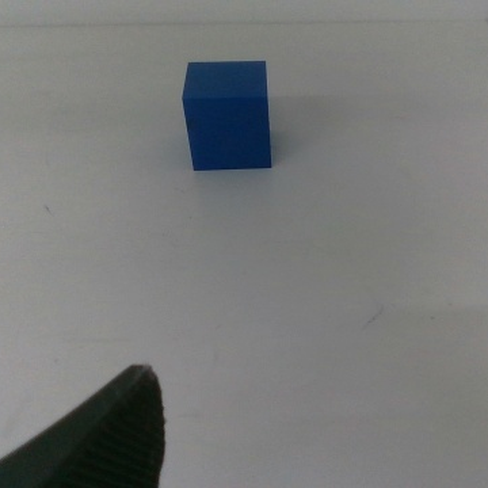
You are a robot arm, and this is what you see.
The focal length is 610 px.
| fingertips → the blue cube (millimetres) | 280 |
